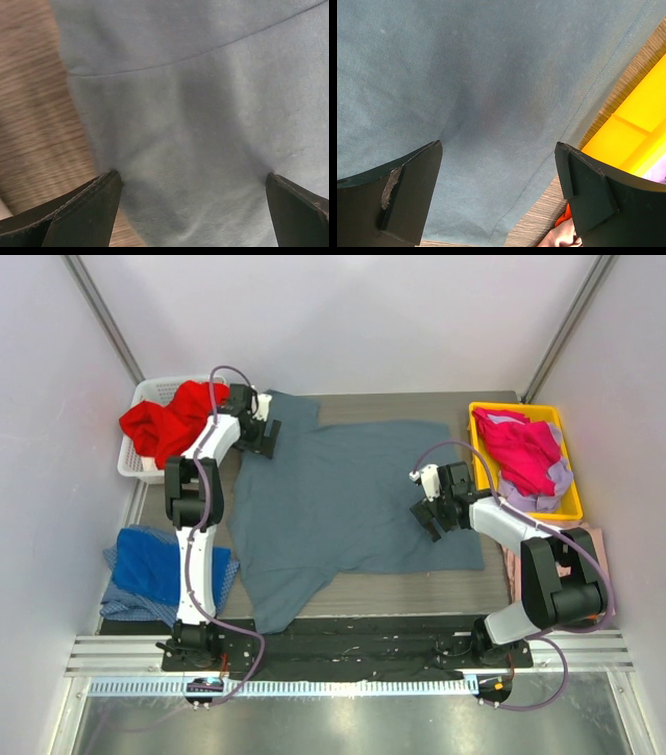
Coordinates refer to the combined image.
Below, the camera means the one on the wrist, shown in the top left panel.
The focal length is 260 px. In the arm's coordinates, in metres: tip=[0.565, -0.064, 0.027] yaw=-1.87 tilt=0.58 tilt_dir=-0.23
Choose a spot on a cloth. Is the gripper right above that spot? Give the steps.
Cloth: pixel (251, 83)
Spot straight below the gripper: (193, 172)
Offset right in the image: about 0.030 m
Offset up in the image: about 0.051 m
Image right, in the arm's axes = (cos(yaw), sin(yaw)) = (cos(-1.87), sin(-1.87)) = (-0.295, -0.956)
Image up, in the arm's axes = (-sin(yaw), cos(yaw)) = (0.956, -0.295)
Move = offset right * image right + offset up * image up = 0.030 * (-0.295, -0.956) + 0.051 * (0.956, -0.295) = (0.040, -0.044) m
Goal = tip + move = (0.565, -0.064) + (0.040, -0.044) = (0.605, -0.108) m
Distance to move = sqrt(0.040^2 + (-0.044)^2) = 0.059 m
Lined up (within 0.02 m)? 0.059 >= 0.02, so no
